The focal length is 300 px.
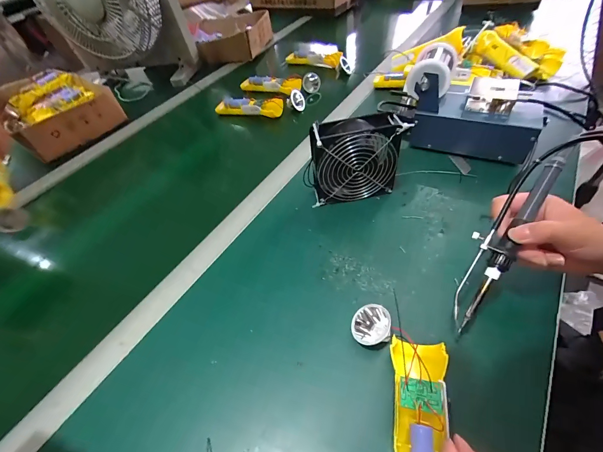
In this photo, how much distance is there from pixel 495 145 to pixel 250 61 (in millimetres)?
714

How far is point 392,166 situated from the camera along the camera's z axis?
1.412 ft

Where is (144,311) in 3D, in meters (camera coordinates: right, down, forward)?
(-0.204, 0.111, 0.383)

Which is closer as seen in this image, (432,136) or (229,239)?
(229,239)

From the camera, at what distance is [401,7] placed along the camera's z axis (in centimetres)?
112.1

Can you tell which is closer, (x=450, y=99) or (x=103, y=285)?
(x=450, y=99)

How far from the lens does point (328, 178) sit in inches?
16.93

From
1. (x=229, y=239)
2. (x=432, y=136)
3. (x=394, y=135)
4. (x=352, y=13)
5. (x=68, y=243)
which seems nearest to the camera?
(x=394, y=135)

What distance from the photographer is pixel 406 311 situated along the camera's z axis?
0.348 metres

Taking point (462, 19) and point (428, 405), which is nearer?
point (428, 405)

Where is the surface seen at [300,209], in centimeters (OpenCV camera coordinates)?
(-0.2, -2.6, 46.8)

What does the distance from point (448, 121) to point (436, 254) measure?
224 millimetres

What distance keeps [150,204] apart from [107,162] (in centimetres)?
14.9

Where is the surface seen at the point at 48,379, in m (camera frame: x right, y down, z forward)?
(-0.604, 0.368, 0.705)

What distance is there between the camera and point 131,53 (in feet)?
2.691

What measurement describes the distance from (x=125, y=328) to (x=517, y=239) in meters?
0.446

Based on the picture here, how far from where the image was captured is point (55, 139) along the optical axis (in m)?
0.630

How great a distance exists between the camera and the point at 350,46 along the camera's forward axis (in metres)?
1.306

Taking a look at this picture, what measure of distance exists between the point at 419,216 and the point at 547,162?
169mm

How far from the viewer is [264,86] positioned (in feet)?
2.404

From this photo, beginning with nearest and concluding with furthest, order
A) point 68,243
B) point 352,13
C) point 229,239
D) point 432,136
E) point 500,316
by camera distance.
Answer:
point 500,316
point 229,239
point 432,136
point 68,243
point 352,13

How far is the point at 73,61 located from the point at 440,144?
1049 mm

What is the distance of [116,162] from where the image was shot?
2.578 ft
